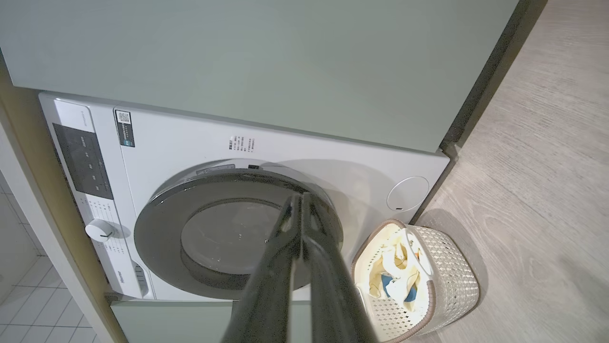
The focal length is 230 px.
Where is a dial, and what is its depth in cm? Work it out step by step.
Pixel: (100, 230)
Opposite edges: (90, 221), (108, 239)
Size in the image = √((108 − 90)² + (239 − 221)²) = 25 px
Real size ≈ 5.3 cm
Distance from the camera = focal length × real size / size in the image = 230 × 5.3 / 25 = 48.8 cm
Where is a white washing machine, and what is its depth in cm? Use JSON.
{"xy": [184, 177], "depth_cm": 45.4}
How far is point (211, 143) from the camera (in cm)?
41.4
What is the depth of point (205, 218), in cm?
51.2
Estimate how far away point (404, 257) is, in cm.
54.3
